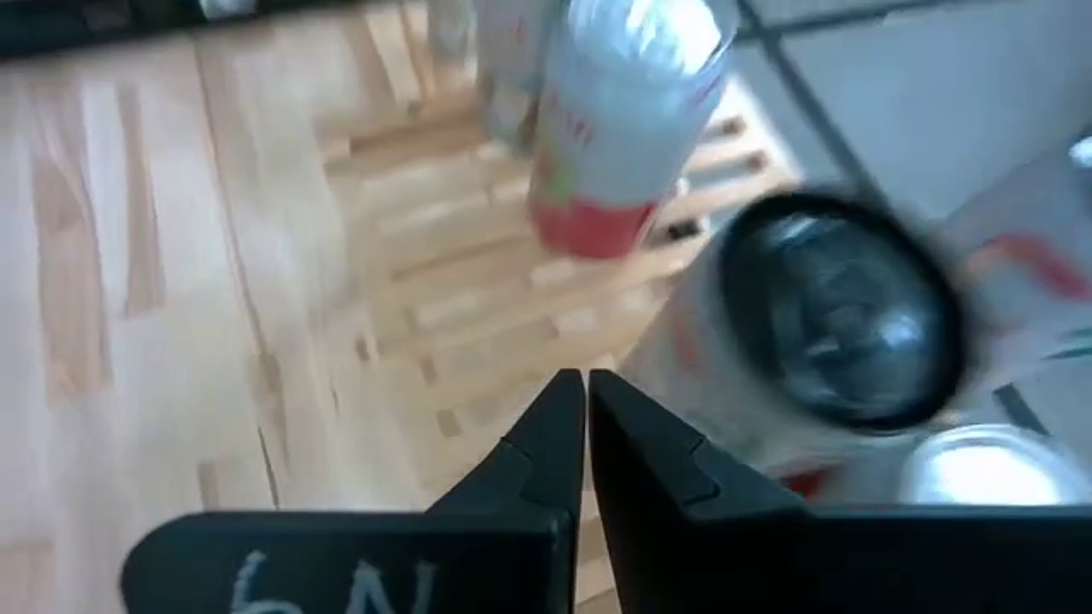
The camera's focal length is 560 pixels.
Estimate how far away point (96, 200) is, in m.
0.451
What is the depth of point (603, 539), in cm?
23.1
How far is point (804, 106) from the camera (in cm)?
172.1
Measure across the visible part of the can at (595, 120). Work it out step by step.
True size ≈ 6.0 cm
Edges: (540, 112), (698, 136)
Size in pixels = √((698 − 540)² + (136 − 112)²) = 160 px
